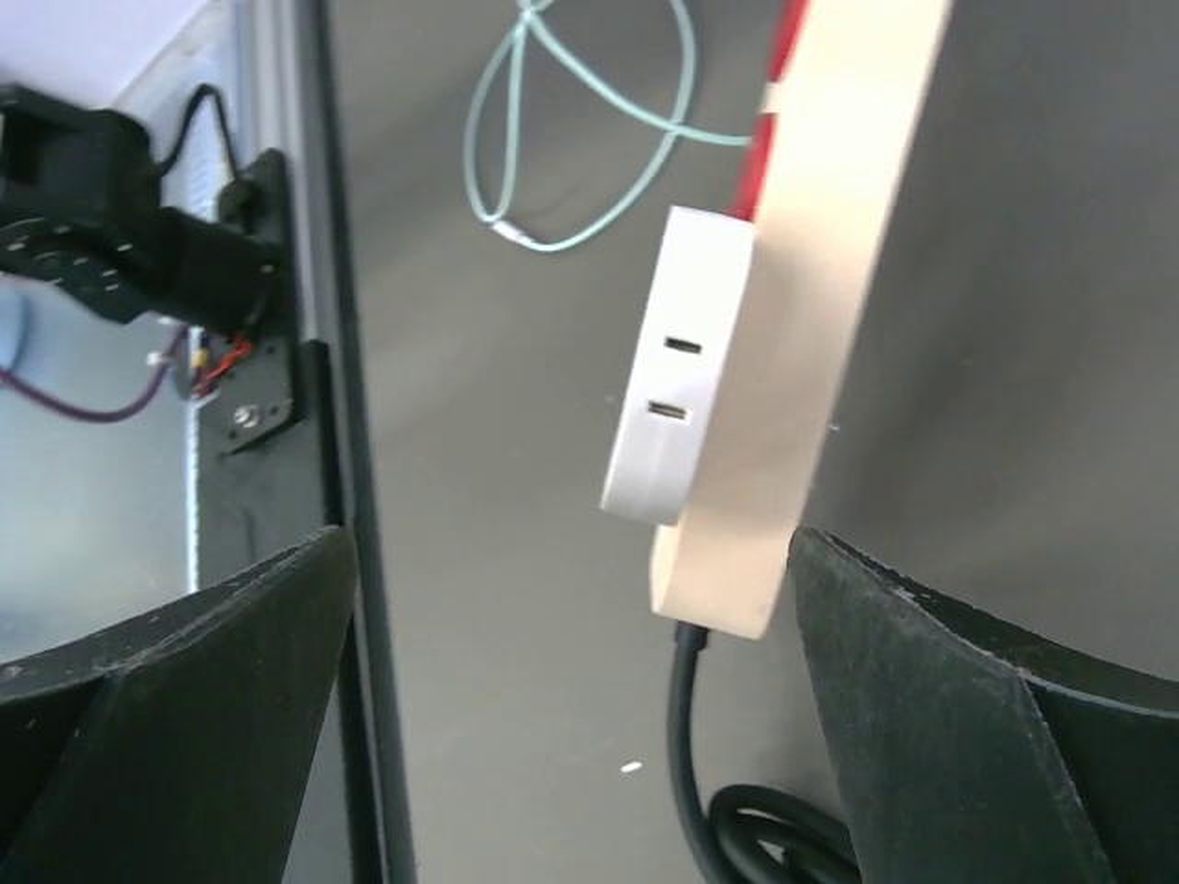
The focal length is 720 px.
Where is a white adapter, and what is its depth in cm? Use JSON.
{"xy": [706, 253], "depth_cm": 13.3}
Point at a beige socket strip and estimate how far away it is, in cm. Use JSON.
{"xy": [850, 96], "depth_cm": 14.7}
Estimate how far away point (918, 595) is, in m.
0.107
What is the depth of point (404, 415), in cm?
36.7
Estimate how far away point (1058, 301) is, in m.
0.215
